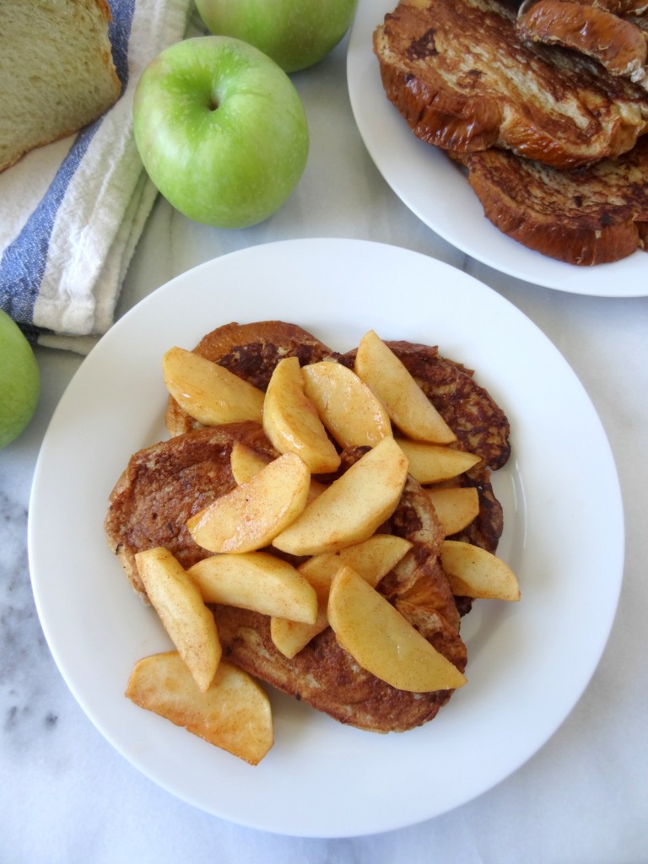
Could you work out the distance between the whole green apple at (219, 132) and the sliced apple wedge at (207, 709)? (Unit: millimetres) 258 mm.
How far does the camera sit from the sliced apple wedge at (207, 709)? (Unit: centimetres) 37.1 cm.
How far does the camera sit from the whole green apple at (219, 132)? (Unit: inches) 16.3 in.
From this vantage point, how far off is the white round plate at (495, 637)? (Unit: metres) 0.392 m.
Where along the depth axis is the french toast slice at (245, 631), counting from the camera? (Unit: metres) 0.381 m.
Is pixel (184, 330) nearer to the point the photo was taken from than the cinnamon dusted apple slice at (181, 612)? No.
